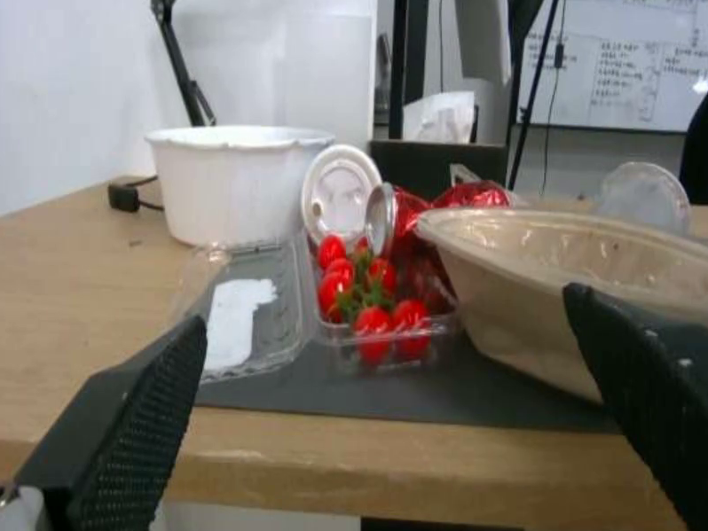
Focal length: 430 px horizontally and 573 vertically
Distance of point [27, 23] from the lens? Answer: 771 millimeters
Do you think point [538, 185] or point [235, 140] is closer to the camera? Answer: point [235, 140]
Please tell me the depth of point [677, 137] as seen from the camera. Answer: 2755 millimeters
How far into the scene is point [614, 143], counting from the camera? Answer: 2823 millimeters
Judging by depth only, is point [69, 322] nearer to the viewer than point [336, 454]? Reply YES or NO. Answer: NO
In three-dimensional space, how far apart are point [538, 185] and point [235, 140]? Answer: 2633 millimeters
